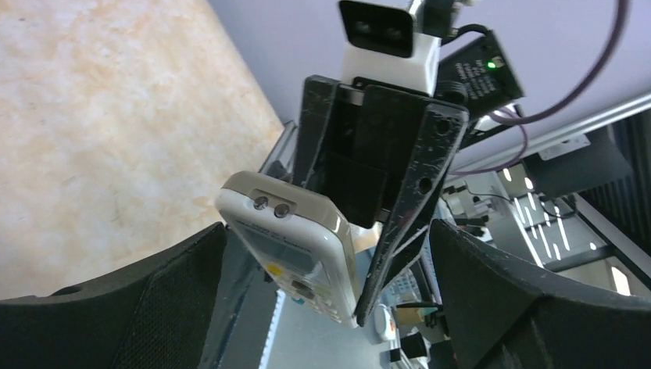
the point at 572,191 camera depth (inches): 33.8
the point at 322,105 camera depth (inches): 8.0
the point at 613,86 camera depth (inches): 27.8
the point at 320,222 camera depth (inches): 4.2
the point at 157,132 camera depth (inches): 14.7
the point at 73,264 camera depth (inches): 9.5
